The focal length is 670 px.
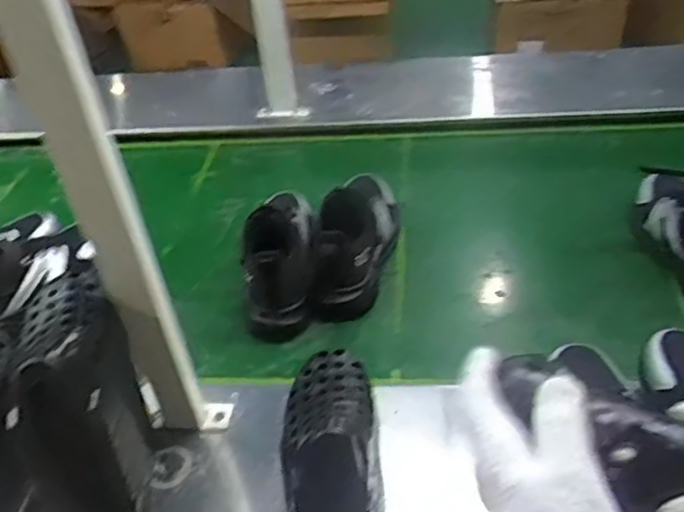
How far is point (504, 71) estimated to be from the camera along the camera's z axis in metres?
1.186

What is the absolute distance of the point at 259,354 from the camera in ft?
2.520

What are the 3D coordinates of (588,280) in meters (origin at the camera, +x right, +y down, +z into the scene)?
(0.307, 0.031, 0.835)

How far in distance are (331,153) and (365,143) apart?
0.203ft

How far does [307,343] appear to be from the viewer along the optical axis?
76.5cm

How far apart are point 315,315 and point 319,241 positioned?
96 millimetres

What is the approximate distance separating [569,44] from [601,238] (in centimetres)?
178.4

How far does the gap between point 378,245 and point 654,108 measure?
52.8cm

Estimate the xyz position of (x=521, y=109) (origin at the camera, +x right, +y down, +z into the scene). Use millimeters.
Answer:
(303, -246, 1127)

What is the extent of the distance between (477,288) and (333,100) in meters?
0.567

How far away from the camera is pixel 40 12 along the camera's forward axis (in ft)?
1.367

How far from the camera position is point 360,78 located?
1.220m

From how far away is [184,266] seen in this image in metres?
0.894

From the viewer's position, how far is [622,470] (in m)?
0.360

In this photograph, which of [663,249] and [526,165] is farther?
[526,165]

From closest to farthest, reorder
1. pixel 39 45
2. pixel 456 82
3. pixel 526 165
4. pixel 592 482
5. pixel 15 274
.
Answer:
1. pixel 592 482
2. pixel 39 45
3. pixel 15 274
4. pixel 526 165
5. pixel 456 82

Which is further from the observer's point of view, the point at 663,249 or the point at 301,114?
the point at 301,114

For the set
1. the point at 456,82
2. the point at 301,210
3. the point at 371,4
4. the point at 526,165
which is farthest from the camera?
the point at 371,4

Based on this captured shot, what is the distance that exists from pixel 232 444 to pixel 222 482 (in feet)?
0.147

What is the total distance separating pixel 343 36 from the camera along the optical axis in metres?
2.404

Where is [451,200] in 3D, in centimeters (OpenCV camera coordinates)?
(18.3, -9.4, 112.2)

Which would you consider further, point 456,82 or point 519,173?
point 456,82

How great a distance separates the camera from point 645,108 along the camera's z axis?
103.1 centimetres
